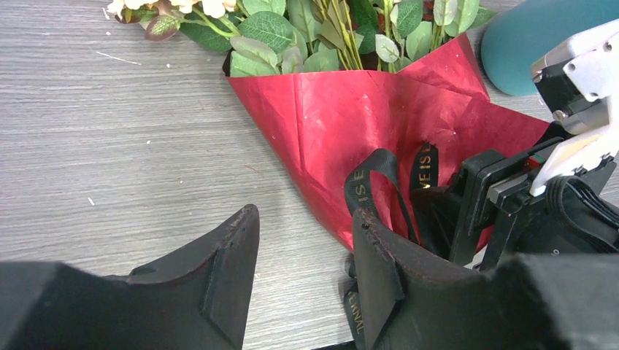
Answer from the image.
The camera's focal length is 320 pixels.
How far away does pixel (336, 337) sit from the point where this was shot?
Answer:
12.6 in.
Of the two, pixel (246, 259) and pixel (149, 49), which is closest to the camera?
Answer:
Pixel (246, 259).
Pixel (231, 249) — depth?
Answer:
3.7 in.
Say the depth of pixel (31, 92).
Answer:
10.3 in.
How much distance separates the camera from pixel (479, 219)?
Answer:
7.3 in.
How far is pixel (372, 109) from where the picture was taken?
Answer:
9.4 in.
